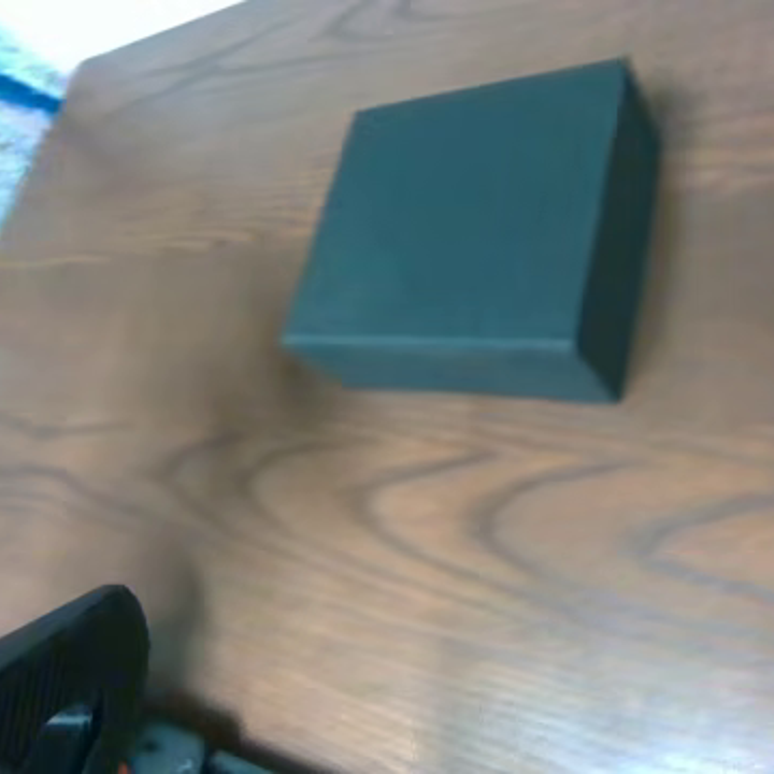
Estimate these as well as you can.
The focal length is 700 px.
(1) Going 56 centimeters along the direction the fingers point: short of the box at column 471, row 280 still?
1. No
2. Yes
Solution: 1
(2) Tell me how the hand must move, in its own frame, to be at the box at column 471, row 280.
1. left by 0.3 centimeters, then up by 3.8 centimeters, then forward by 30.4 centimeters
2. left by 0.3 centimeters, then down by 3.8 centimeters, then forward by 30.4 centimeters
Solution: 2
